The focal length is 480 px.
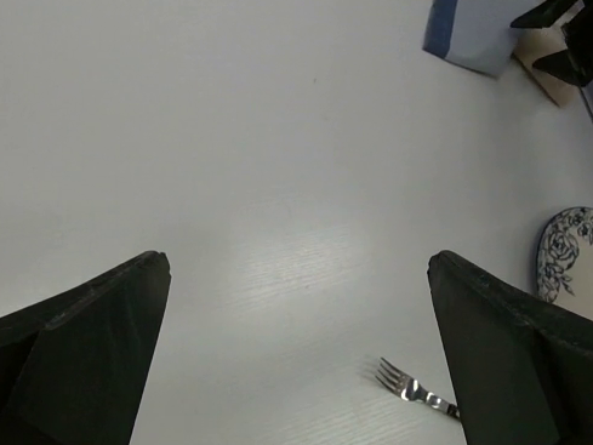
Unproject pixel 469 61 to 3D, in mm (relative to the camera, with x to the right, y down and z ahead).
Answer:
(239, -222, 635)

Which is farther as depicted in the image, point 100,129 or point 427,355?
point 427,355

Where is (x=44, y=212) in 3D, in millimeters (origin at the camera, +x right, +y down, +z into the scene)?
(-217, -9, 416)

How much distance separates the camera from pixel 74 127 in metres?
0.44

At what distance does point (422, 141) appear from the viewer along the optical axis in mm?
577

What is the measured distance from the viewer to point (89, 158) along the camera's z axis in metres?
0.44

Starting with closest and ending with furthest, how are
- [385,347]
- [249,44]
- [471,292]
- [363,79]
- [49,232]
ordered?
1. [471,292]
2. [49,232]
3. [385,347]
4. [249,44]
5. [363,79]

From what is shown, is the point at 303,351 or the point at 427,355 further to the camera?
the point at 427,355

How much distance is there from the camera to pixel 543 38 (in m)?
0.67

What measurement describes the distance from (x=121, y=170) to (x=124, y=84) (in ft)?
0.30

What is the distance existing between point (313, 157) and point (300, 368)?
21.9 cm

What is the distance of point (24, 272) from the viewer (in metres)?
0.40

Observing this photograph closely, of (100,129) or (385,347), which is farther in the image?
(385,347)

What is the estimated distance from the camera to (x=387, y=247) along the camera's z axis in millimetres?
521

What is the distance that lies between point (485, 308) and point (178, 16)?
0.51 meters

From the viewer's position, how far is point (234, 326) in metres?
0.45

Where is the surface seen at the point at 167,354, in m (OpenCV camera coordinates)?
(-0.112, 0.115, 0.422)

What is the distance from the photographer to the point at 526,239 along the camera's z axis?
0.59 metres

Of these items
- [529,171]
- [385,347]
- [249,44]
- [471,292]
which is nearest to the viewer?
[471,292]

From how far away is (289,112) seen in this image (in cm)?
52.3

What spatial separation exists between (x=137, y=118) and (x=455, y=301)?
411 millimetres

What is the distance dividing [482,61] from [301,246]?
38.6cm

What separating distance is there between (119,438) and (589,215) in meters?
0.68
